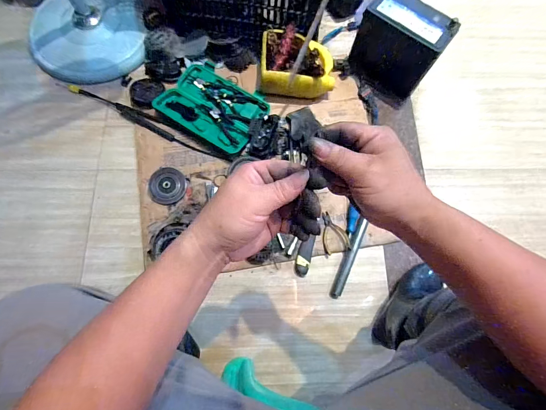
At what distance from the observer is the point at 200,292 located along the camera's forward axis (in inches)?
11.02

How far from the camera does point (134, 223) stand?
2.678 feet

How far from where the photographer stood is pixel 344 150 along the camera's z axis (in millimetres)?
268

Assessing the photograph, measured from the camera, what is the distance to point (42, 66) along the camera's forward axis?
3.112 ft

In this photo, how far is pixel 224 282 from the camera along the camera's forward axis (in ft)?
2.526

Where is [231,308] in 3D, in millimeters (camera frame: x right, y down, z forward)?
(-105, 262, 752)

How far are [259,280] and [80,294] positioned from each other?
1.548ft

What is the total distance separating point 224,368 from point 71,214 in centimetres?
57.6

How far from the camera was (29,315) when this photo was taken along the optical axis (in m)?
0.313

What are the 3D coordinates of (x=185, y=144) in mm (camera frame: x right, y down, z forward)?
(-257, -179, 873)

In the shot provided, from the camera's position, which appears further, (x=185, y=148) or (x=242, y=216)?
(x=185, y=148)

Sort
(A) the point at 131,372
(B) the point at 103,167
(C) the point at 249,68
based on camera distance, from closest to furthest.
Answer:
(A) the point at 131,372, (B) the point at 103,167, (C) the point at 249,68

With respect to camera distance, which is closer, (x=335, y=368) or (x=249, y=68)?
(x=335, y=368)

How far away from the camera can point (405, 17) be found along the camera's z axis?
789mm

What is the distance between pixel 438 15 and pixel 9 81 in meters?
1.282

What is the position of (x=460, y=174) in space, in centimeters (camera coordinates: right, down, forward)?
(57.1, -9.3, 90.4)

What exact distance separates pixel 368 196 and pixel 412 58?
75.7 cm

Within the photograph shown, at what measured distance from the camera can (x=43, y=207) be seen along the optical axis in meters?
0.807

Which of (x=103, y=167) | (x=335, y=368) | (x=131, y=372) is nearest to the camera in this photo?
(x=131, y=372)

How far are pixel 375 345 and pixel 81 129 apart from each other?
3.351 ft

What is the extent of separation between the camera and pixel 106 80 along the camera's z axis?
940mm

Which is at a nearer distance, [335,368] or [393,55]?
[335,368]

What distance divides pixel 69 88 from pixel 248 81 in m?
0.555
